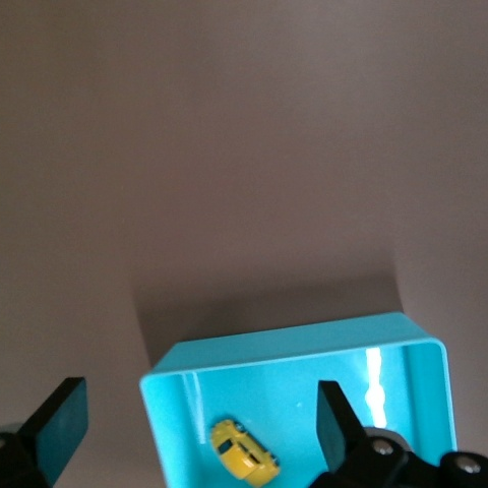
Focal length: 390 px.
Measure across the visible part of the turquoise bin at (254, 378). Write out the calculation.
Actual size ≈ 31.7 cm
Edge pixels: (152, 427), (448, 386)
Size in pixels = √((448 − 152)² + (427 − 386)²) = 299 px
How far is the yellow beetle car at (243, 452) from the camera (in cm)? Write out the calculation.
Actual size ≈ 5.0 cm
Edge pixels: (228, 469), (255, 440)
Size in pixels = √((255 − 228)² + (469 − 440)²) = 40 px
Depth = focal length × actual size / size in pixels = 390 × 5.0 / 40 = 48.8 cm
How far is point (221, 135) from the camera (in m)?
0.468
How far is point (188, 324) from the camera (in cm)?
52.0
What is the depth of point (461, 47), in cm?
42.0
